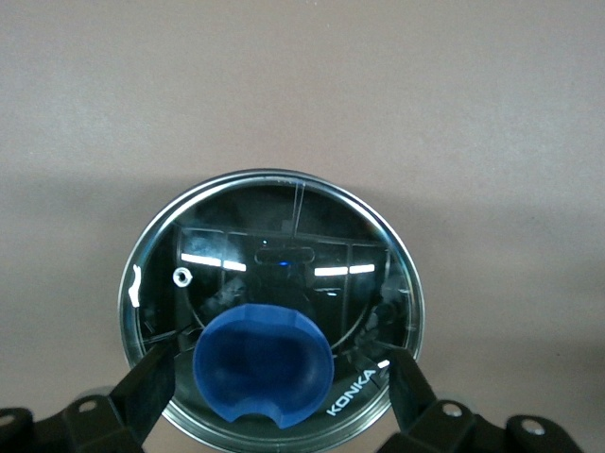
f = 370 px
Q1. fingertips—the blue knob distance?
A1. Approximately 1.0 centimetres.

